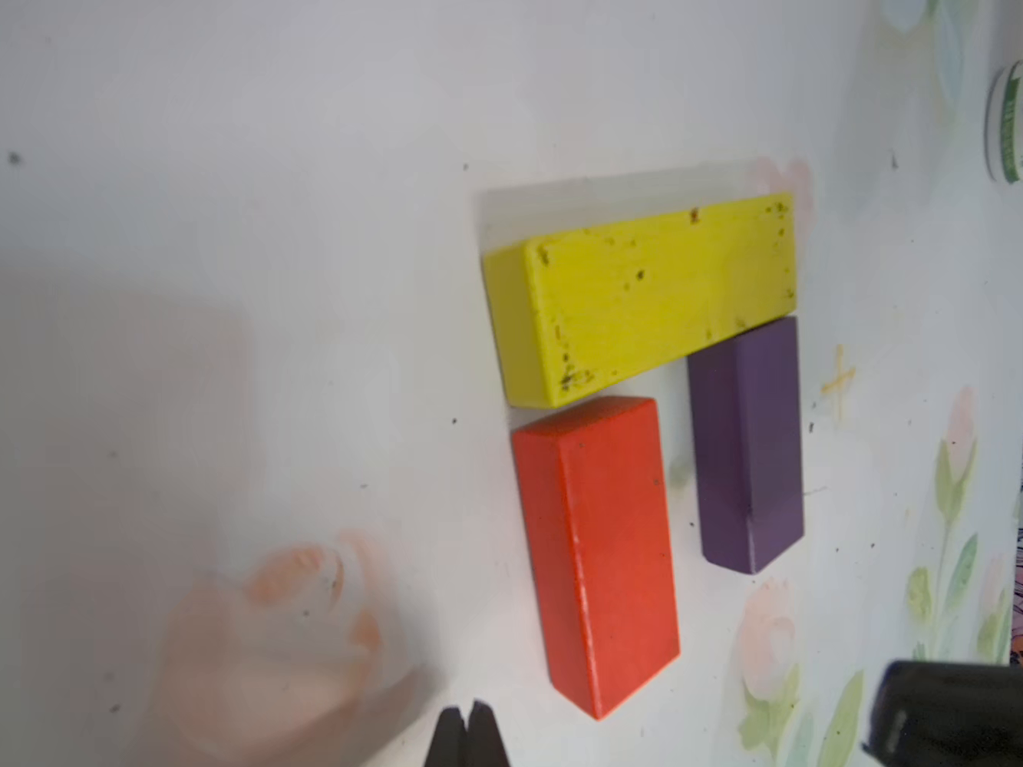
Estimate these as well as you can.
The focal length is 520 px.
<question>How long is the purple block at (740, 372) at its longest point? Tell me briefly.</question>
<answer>Estimated 6 centimeters.</answer>
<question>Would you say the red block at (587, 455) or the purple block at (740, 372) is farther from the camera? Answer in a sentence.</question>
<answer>It would be the purple block.</answer>
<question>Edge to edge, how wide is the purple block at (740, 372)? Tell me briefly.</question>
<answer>Approximately 3 centimeters.</answer>
